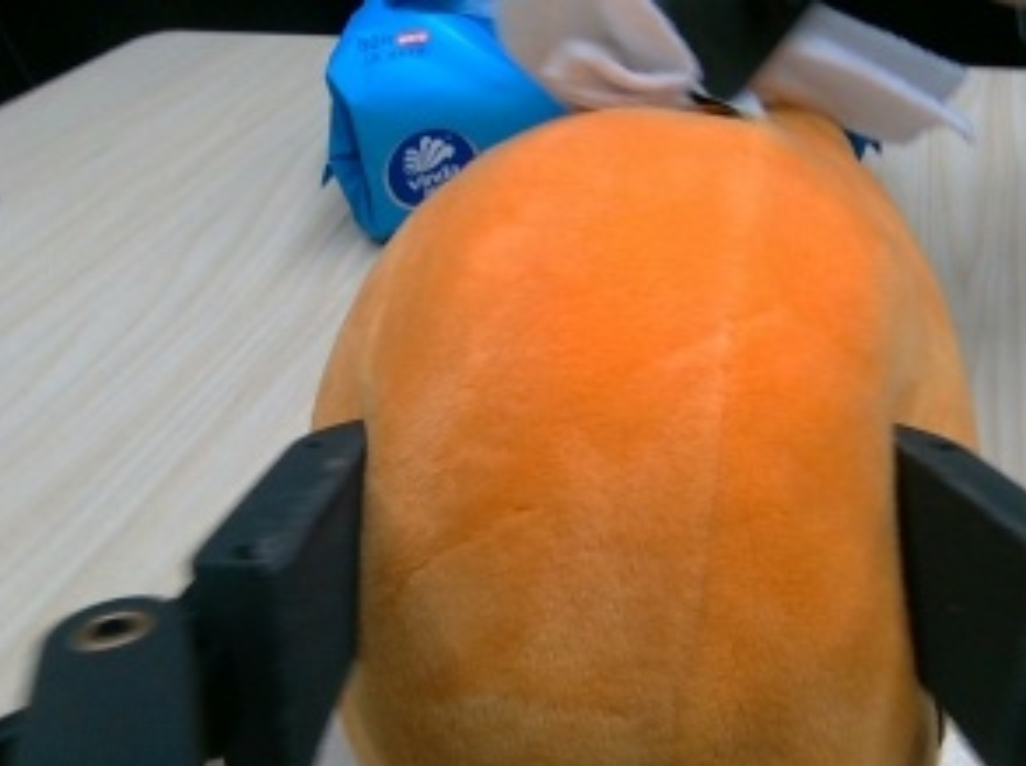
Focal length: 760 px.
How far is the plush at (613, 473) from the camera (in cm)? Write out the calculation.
Real size ~ 5.6 cm
Endpoints: (369, 473), (891, 473)
Size in pixels = 891 - 369 = 522 px
Distance from the camera = focal length * real size / size in pixels = 760 * 5.6 / 522 = 8.2 cm
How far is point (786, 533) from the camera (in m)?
0.07
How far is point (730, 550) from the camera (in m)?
0.07
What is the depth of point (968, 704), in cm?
7.3
